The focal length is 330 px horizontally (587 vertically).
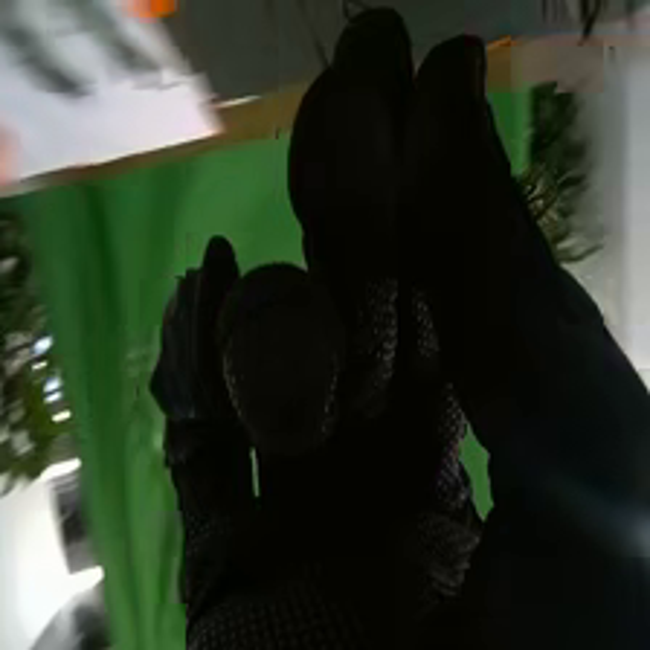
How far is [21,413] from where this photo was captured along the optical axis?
7.572ft

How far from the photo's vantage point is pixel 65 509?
9.911 ft

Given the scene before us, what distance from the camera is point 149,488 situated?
1.347 m

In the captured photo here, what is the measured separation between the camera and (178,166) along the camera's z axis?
1296 millimetres

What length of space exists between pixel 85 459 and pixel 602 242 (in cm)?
304.6

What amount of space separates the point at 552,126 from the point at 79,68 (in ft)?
9.871

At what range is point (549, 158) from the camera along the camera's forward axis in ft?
8.077

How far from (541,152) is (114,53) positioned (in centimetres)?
295.0

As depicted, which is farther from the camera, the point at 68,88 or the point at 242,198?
the point at 242,198

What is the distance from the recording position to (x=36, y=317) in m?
2.310

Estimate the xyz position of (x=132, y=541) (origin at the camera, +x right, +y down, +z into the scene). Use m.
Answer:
(-0.816, 0.511, 1.352)

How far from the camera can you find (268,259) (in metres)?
1.360

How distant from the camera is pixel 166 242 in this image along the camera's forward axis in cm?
131.1

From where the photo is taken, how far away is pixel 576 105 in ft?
7.713

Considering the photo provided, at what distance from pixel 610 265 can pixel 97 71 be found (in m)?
2.856

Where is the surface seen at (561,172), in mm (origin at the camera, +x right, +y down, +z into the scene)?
(1742, -632, 2428)

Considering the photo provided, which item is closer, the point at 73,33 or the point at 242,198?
the point at 73,33

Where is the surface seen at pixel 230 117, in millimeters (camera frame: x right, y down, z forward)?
(-101, -120, 338)

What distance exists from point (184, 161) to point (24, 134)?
1101mm

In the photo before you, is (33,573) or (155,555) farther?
(33,573)

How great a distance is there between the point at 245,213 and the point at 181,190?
0.834ft

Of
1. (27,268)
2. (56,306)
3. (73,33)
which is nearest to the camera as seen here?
(73,33)

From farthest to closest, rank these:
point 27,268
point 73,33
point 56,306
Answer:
point 27,268 → point 56,306 → point 73,33
